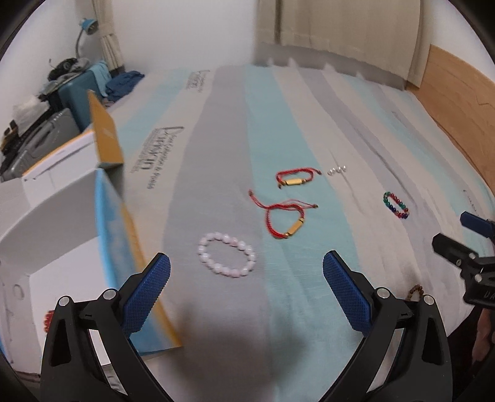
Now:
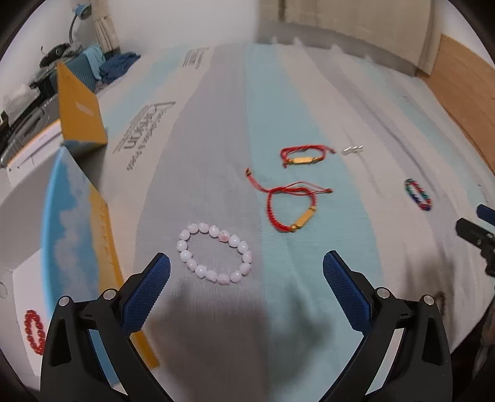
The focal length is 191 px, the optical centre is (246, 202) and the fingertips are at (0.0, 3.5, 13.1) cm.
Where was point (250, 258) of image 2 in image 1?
[255, 257]
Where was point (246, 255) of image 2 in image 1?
[251, 256]
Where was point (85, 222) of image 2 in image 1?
[122, 232]
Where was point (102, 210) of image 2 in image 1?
[130, 222]
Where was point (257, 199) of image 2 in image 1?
[258, 214]
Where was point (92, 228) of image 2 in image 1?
[127, 236]
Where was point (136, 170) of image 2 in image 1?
[157, 189]
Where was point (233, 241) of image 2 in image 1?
[241, 245]
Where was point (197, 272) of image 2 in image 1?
[215, 269]
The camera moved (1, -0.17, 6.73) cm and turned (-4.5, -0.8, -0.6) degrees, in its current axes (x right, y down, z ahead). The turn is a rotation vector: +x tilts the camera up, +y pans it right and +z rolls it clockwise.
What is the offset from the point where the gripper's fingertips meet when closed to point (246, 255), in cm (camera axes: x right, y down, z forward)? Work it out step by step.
Match in image 1: (251, 256)
Lens distortion: small
Corrected for the turn = (251, 256) rotated by (4.5, 0.8, 0.6) degrees = (253, 240)
Shift in y = 240 − 255 = -15 px
Pixels from centre = 240 − 202 = 38 px
Depth = (focal length × move down − pixels from centre × move ahead) ÷ shift = (191 × (-0.17) − 38 × 6.73) ÷ (-15) = (-32.47 − 255.74) ÷ (-15) = -288.21 ÷ (-15) = 19.2 cm
Right of the camera ≈ 0.0 cm
Down from the camera ≈ 5.5 cm
From the fingertips = (right, down, depth) − fingertips = (0.0, 5.5, 19.2) − (0.0, 3.5, 13.1) = (0.0, 2.0, 6.1) cm
Between the fingers? no
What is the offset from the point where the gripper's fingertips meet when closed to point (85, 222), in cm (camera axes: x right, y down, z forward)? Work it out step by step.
Match in image 1: (122, 232)
Lens distortion: too large to triangulate
Depth ≈ 14.5 cm
Right of the camera ≈ -16.7 cm
Down from the camera ≈ 2.1 cm
From the fingertips = (right, down, depth) − fingertips = (-16.7, 2.1, 14.5) − (0.0, 3.5, 13.1) = (-16.7, -1.4, 1.4) cm
Between the fingers? no
